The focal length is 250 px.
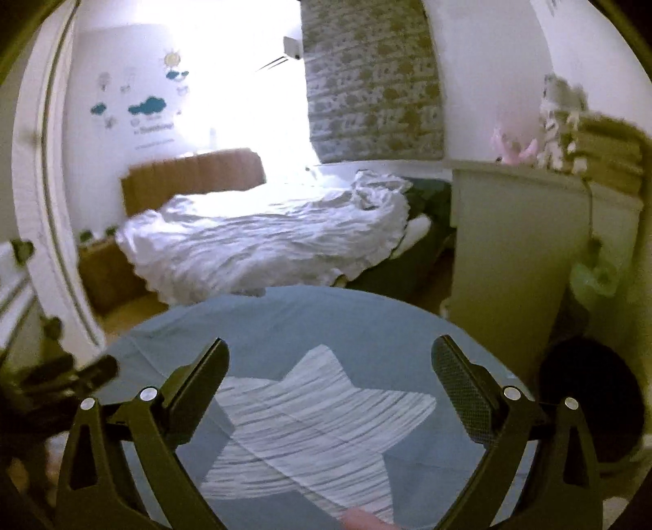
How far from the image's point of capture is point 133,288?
1.532m

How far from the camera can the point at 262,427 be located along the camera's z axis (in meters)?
0.193

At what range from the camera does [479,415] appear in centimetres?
6.0

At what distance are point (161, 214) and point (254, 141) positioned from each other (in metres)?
1.397

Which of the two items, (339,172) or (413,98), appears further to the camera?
(339,172)

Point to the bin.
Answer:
(587, 403)

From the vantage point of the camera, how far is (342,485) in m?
0.139

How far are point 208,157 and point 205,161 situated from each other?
0.059 m

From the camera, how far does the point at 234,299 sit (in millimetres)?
396

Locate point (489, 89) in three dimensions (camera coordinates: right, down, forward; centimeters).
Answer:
(106.1, -121.0, 107.6)

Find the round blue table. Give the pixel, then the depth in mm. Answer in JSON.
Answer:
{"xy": [366, 326], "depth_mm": 318}

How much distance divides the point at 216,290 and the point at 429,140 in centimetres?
170.1

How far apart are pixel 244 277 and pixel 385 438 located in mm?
507

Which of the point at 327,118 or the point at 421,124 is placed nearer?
the point at 421,124

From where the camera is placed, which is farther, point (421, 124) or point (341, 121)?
point (341, 121)

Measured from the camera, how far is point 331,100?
1843 millimetres

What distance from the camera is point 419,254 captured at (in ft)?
3.782

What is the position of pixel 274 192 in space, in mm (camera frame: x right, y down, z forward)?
(-501, -730, 2191)

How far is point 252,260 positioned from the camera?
0.650m
